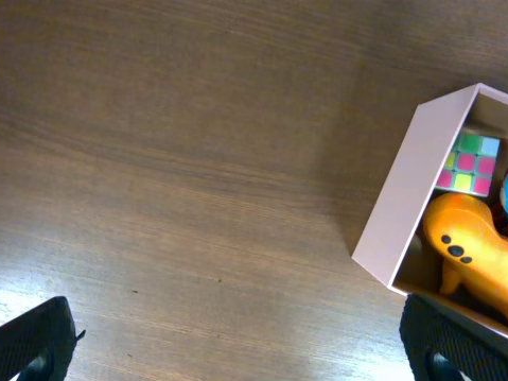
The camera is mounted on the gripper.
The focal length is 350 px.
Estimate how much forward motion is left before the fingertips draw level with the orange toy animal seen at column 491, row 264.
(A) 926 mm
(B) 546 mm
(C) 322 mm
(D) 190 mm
D

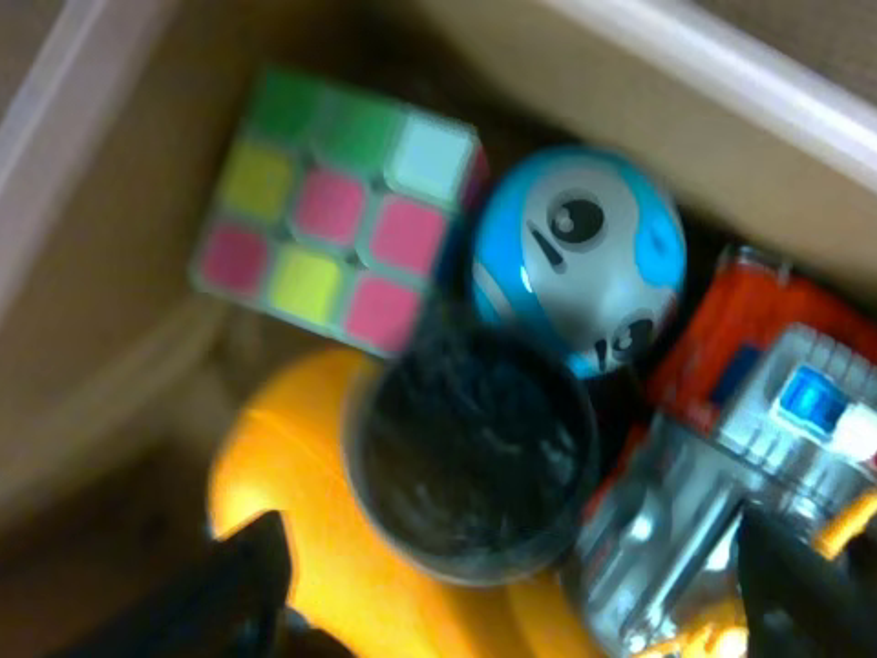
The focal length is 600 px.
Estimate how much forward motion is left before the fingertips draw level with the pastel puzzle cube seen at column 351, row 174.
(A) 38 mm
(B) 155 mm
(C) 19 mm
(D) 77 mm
D

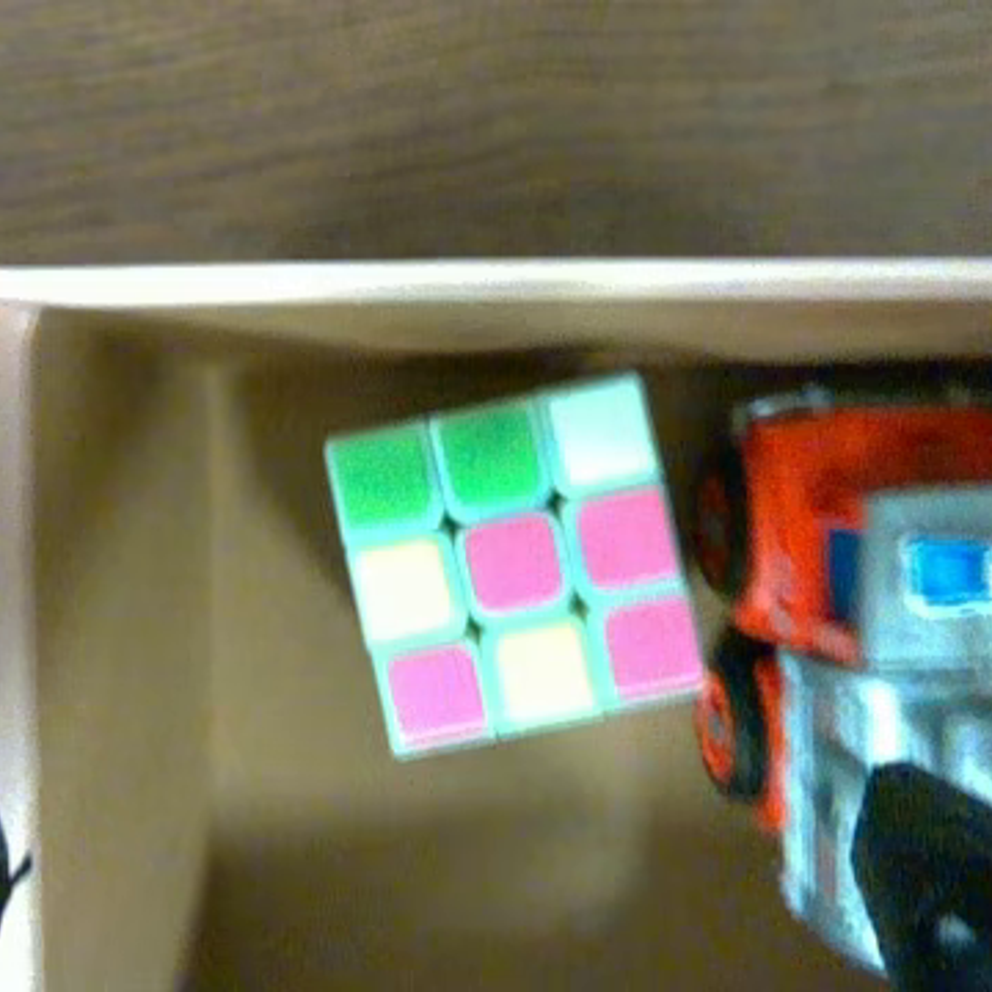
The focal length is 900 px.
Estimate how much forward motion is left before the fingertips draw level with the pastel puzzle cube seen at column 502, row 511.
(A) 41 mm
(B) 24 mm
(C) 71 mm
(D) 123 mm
C

